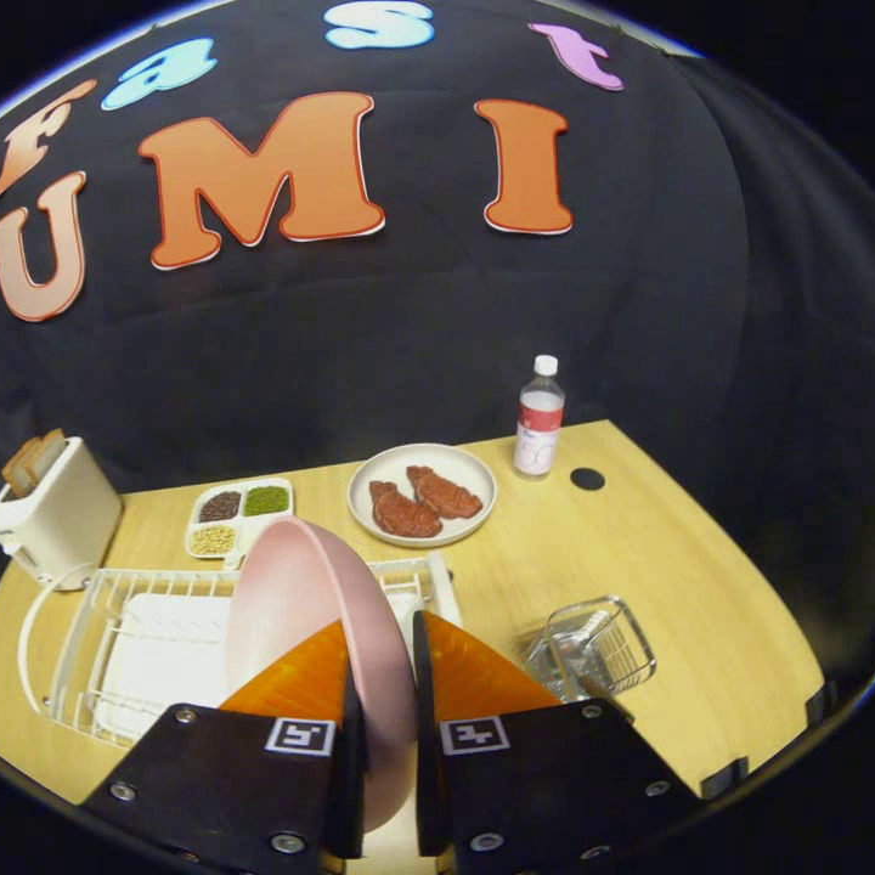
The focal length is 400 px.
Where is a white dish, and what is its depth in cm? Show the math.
Pixel: (453, 463)
Edge pixels: (348, 495), (495, 495)
Apparent size = 495 - 348 = 147 px
True size ≈ 19.9 cm
Depth = focal length * true size / apparent size = 400 * 19.9 / 147 = 54.1 cm
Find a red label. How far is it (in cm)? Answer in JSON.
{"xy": [540, 421], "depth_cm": 48.6}
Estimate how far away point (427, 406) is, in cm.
66.8
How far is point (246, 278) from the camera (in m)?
0.500
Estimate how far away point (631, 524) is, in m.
0.450
